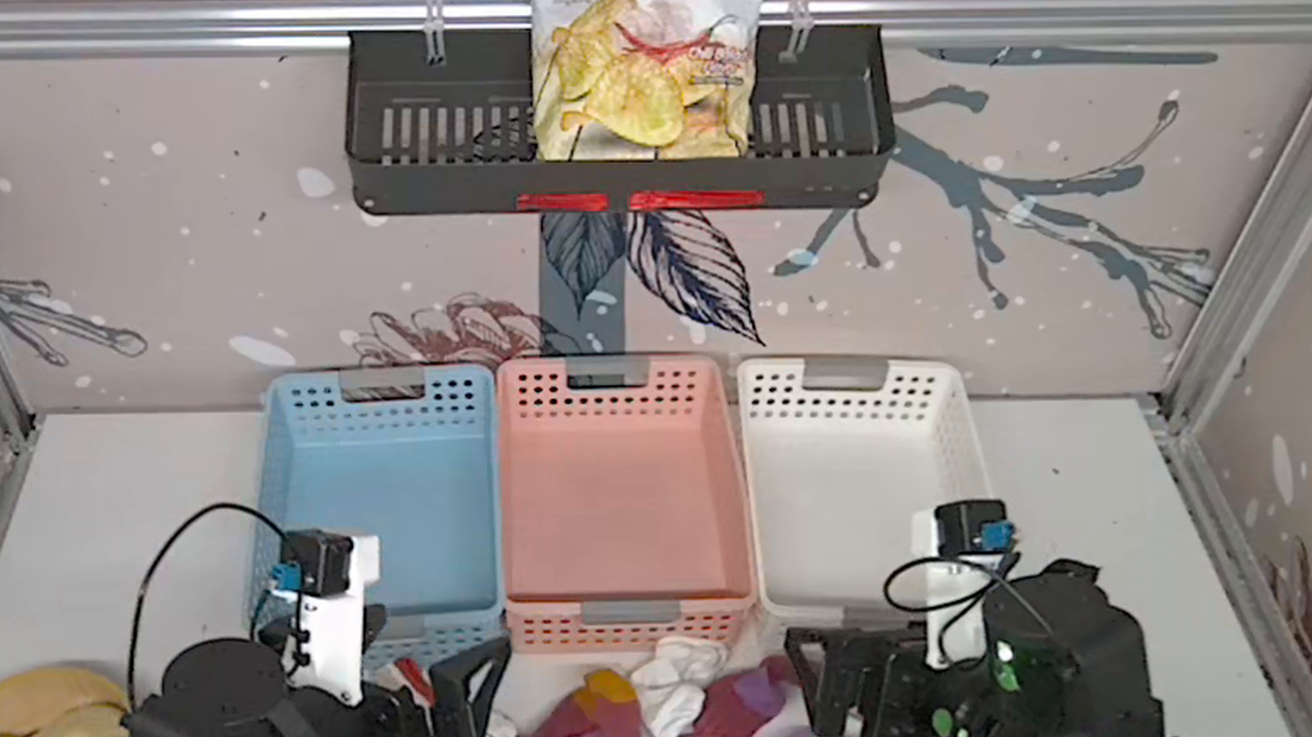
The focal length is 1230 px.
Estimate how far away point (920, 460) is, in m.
1.185
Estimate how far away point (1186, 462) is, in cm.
122.9
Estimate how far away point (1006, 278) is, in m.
1.196
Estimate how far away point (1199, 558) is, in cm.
111.8
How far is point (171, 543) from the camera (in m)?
0.537
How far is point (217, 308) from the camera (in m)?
1.203
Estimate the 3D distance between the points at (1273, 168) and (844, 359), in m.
0.392
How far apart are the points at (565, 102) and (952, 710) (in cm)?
50.5
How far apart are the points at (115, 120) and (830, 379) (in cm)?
69.8
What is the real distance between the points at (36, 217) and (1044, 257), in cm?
93.8
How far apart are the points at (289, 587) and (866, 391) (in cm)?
73.0
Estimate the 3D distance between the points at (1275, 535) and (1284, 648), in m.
0.108
